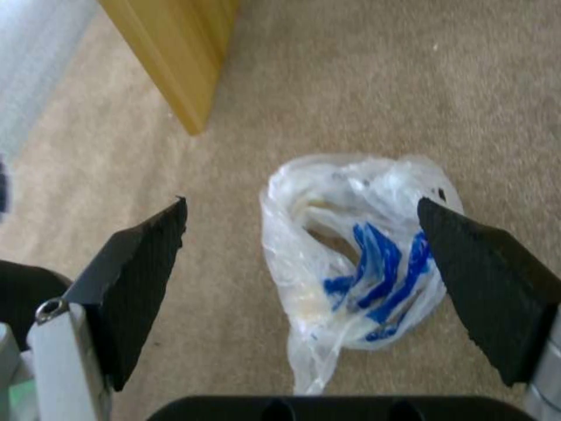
Looking at this photo, what's the depth of the spot at 221,279? Use inches.
Approx. 12.1 inches
The spot at 485,161 — depth? Use inches.
Approx. 9.8 inches
How far away does the spot at 115,178 sit from the point where this was shot? Use inches.
Approx. 18.1 inches
How far is the spot at 169,390 from where the picture was taken? Use inches.
Approx. 11.0 inches
Which is closer to where the photo was taken from, the spot at 423,80 or the spot at 527,311?
The spot at 527,311
Could you tell me how far apart the spot at 169,390 and the spot at 157,377 really are? Use inches.
Approx. 0.8 inches
Would you say the spot at 157,377 lies more than 20 inches from where the camera is?
No
